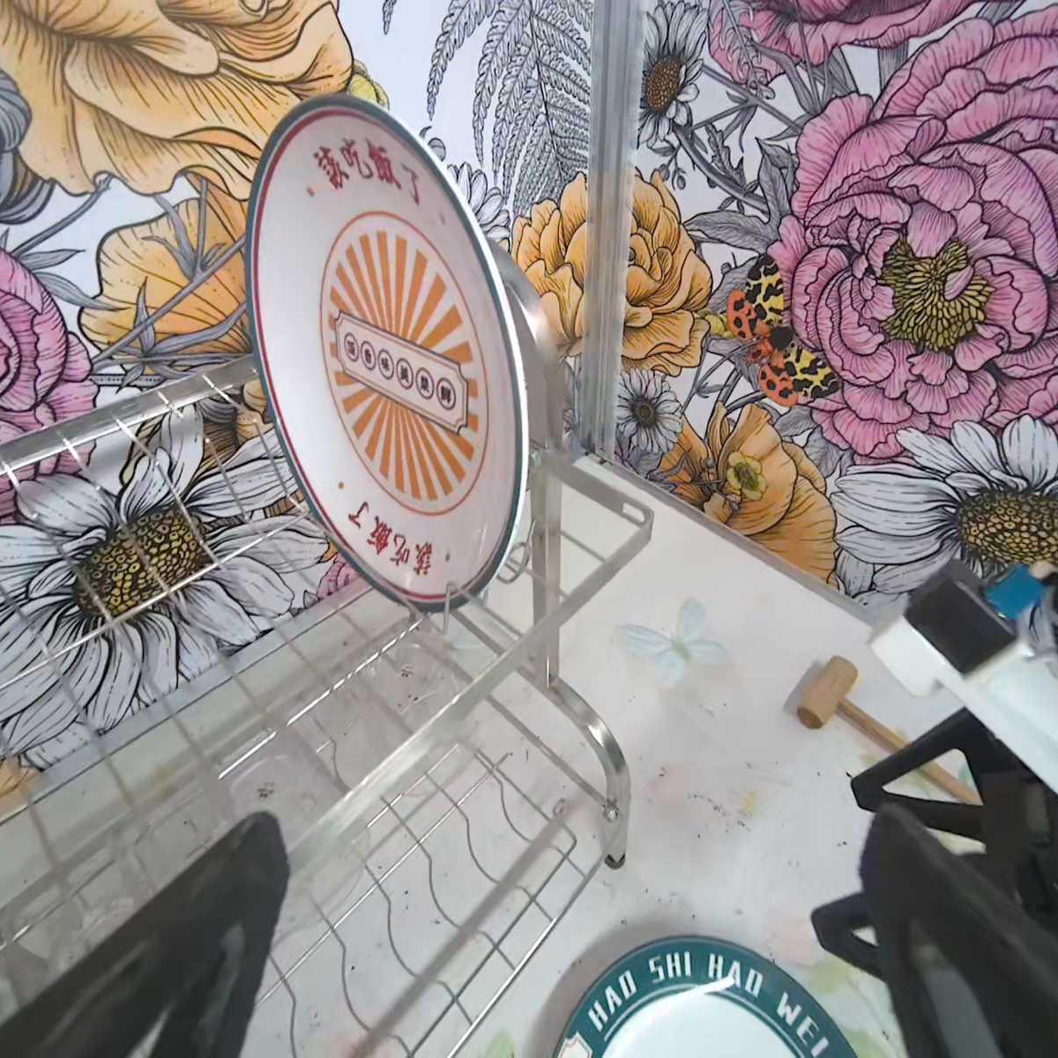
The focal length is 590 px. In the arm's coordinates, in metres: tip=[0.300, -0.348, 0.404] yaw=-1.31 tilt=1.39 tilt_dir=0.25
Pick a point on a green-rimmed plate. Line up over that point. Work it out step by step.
Green-rimmed plate: at (689, 997)
Spot straight below the gripper: below the image
Error right in the image ≈ 0.086 m
Error up in the image ≈ 0.085 m
Image right, in the arm's axes = (cos(yaw), sin(yaw)) = (cos(-1.31), sin(-1.31)) = (0.258, -0.966)
Image up, in the arm's axes = (-sin(yaw), cos(yaw)) = (0.966, 0.258)
Move = error right × image right + error up × image up = 0.086 × (0.258, -0.966) + 0.085 × (0.966, 0.258) = (0.104, -0.061) m
New position = tip + move = (0.300, -0.348) + (0.104, -0.061) = (0.404, -0.409) m
Length of the move = √(0.104² + (-0.061)²) = 0.121 m
Lined up before moving (within 0.02 m)? 0.121 ≥ 0.02, so no
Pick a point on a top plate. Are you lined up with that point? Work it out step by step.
Top plate: at (390, 358)
Spot straight below the gripper: below the image
Error right in the image ≈ -0.080 m
Error up in the image ≈ 0.209 m
Image right, in the arm's axes = (cos(yaw), sin(yaw)) = (cos(-1.31), sin(-1.31)) = (0.258, -0.966)
Image up, in the arm's axes = (-sin(yaw), cos(yaw)) = (0.966, 0.258)
Move = error right × image right + error up × image up = -0.080 × (0.258, -0.966) + 0.209 × (0.966, 0.258) = (0.181, 0.131) m
New position = tip + move = (0.300, -0.348) + (0.181, 0.131) = (0.481, -0.217) m
Length of the move = √(0.181² + 0.131²) = 0.223 m
Lined up (within 0.02 m)? 0.223 ≥ 0.02, so no
